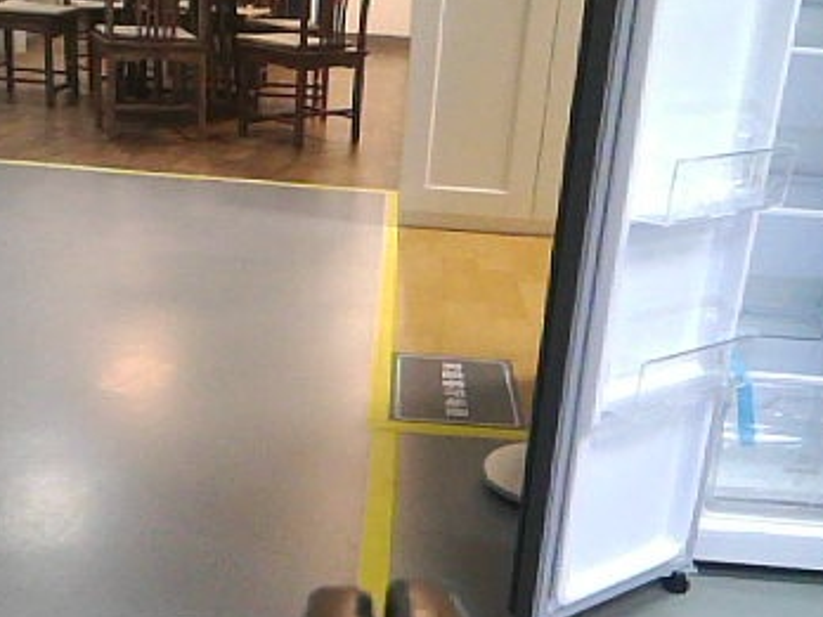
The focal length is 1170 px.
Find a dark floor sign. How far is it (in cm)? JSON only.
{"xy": [438, 391], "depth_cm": 268.4}
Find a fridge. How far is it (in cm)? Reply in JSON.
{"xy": [817, 98], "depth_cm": 213.9}
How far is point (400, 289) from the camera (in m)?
3.431
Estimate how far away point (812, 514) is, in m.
2.004
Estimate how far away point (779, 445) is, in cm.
195.7
